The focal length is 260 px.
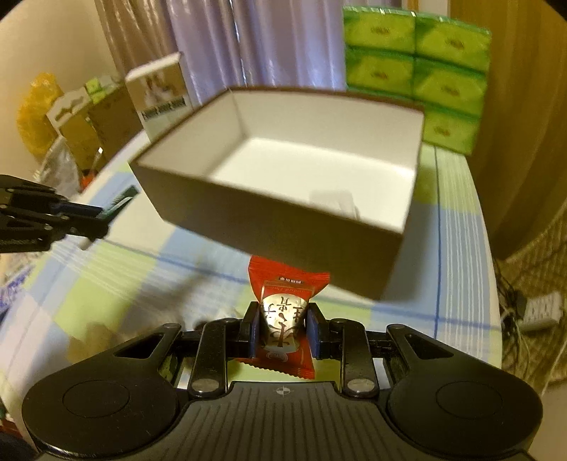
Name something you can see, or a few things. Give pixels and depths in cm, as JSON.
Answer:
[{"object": "crinkly packet", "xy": [285, 312], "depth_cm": 11.8}]

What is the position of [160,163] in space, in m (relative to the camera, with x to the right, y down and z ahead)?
(-0.172, -0.118, 0.340)

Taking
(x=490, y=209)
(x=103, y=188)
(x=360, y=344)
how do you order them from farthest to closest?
1. (x=490, y=209)
2. (x=103, y=188)
3. (x=360, y=344)

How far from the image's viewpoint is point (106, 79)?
1013 mm

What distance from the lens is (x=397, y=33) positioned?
0.979ft

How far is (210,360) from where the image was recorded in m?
0.068

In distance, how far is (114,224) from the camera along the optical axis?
1.296ft

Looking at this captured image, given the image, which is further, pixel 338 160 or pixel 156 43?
pixel 156 43

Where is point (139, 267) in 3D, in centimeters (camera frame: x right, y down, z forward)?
(-19.8, 3.0, 33.3)

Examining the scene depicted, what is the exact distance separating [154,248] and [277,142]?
11.12 inches

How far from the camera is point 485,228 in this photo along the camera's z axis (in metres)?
0.292

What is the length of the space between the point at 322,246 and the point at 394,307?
10.7 cm

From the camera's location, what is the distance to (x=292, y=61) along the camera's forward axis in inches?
28.27

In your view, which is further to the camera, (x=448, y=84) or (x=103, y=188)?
(x=103, y=188)

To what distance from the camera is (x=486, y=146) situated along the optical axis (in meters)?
0.461

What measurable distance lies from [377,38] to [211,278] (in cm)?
46.3

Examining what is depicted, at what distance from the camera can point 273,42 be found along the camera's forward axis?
68.2 cm

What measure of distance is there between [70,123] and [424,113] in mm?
1290
